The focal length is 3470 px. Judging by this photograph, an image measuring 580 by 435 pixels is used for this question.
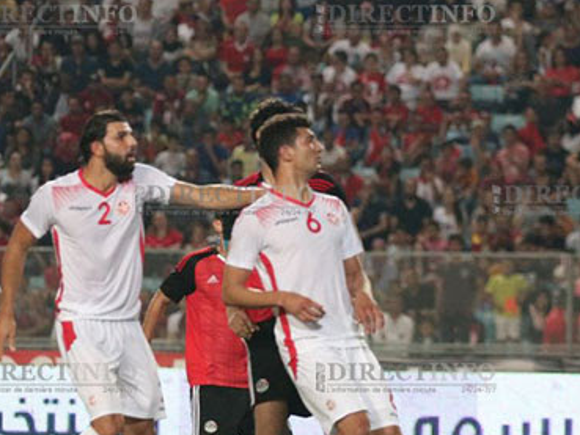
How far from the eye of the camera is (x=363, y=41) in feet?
131

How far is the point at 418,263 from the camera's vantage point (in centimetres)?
2940

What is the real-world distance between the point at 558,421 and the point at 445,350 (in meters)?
2.33

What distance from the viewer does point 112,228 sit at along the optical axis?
1769cm

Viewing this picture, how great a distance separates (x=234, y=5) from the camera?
41.2 m

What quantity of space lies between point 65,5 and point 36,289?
43.9ft

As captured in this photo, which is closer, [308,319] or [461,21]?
[308,319]

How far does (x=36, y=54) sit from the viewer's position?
4048cm

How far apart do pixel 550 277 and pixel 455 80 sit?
32.5 feet

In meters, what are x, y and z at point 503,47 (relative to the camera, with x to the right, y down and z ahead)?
(2.42, -1.93, 39.32)

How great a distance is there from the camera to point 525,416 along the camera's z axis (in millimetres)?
27199

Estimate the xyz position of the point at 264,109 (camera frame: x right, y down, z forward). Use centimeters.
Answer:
(-14, -60, 1928)

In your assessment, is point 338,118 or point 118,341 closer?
point 118,341

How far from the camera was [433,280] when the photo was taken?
29402mm

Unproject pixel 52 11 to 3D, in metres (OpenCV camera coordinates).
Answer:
(-2.91, -2.52, 42.51)

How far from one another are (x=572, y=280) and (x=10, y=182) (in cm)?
953

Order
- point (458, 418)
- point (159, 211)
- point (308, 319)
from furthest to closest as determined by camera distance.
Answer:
point (159, 211) > point (458, 418) > point (308, 319)

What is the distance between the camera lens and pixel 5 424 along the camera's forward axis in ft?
91.7

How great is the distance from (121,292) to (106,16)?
23415 millimetres

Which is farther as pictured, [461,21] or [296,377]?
[461,21]

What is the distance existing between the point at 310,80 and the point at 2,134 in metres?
3.52

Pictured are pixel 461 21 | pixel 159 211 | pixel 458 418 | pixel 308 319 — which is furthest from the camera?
pixel 461 21

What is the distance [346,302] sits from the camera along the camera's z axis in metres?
16.8
